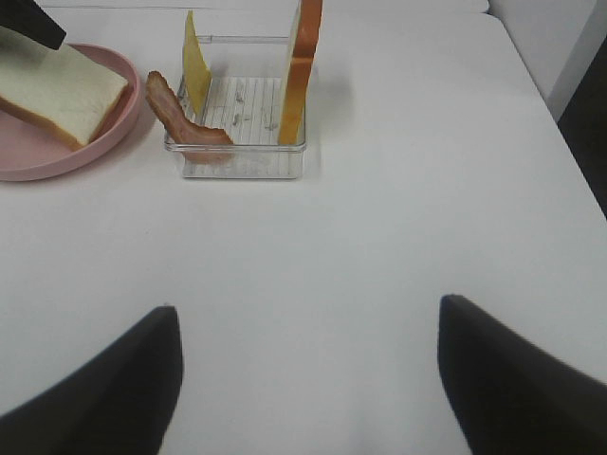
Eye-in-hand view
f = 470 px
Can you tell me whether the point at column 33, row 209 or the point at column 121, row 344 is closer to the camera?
The point at column 121, row 344.
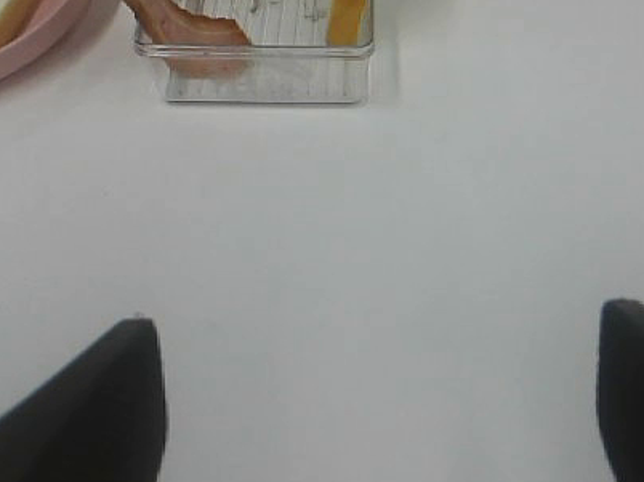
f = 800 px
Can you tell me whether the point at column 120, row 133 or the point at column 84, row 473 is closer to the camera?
The point at column 84, row 473.
